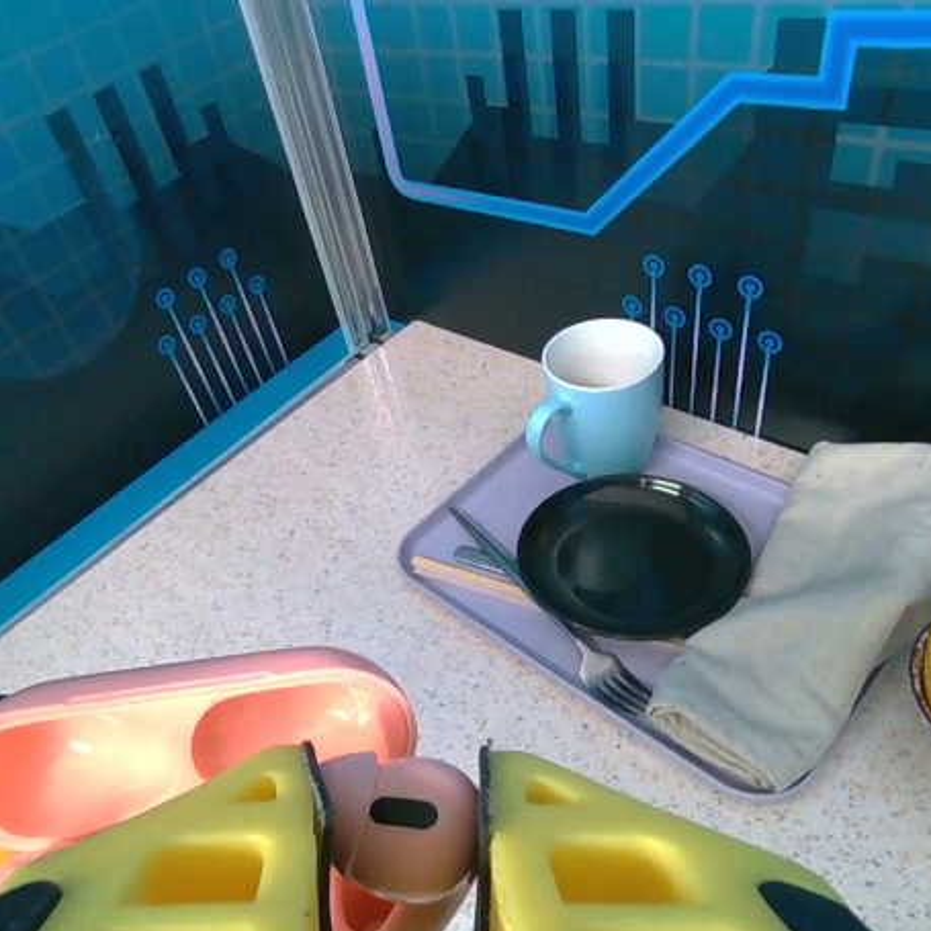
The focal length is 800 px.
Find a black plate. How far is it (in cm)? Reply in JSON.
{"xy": [633, 557], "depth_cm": 54.1}
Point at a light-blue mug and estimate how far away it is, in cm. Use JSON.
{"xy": [602, 367], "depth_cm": 58.4}
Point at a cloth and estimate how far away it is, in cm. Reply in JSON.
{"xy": [756, 696], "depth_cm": 43.9}
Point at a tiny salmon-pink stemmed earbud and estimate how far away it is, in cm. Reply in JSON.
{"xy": [402, 813], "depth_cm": 8.2}
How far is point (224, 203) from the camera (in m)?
0.72
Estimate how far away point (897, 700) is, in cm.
44.8
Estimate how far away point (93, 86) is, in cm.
60.7
